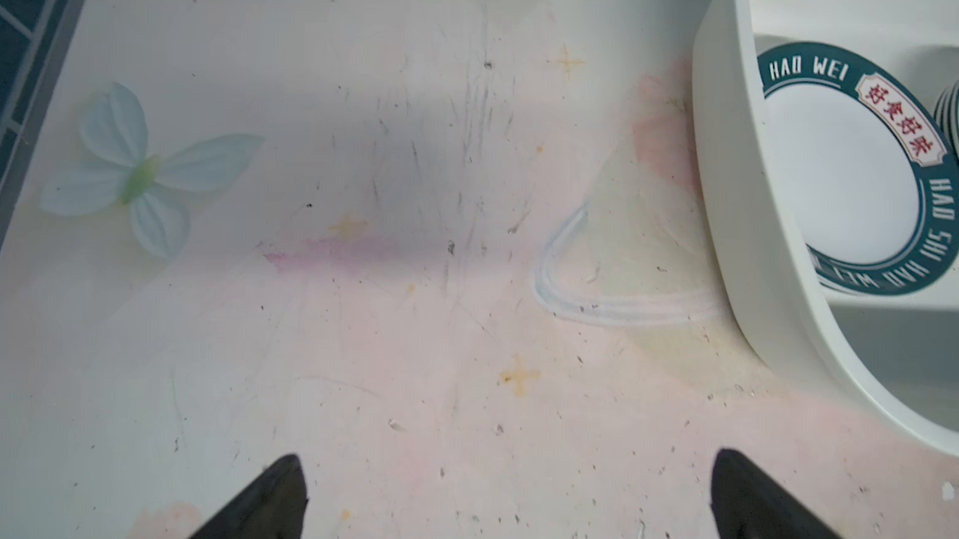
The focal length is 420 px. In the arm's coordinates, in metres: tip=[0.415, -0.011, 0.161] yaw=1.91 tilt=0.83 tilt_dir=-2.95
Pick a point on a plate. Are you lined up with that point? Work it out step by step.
Plate: at (857, 151)
Going straight down, the gripper lands at: (468, 416)
Error right in the image ≈ 0.278 m
Error up in the image ≈ 0.166 m
Image right, in the arm's axes = (cos(yaw), sin(yaw)) = (cos(1.91), sin(1.91)) = (-0.333, 0.943)
Image up, in the arm's axes = (-sin(yaw), cos(yaw)) = (-0.943, -0.333)
Move = error right × image right + error up × image up = 0.278 × (-0.333, 0.943) + 0.166 × (-0.943, -0.333) = (-0.249, 0.207) m
New position = tip + move = (0.415, -0.011) + (-0.249, 0.207) = (0.166, 0.196) m
Distance to move = √((-0.249)² + 0.207²) = 0.324 m
Lined up (within 0.02 m)? 0.324 ≥ 0.02, so no
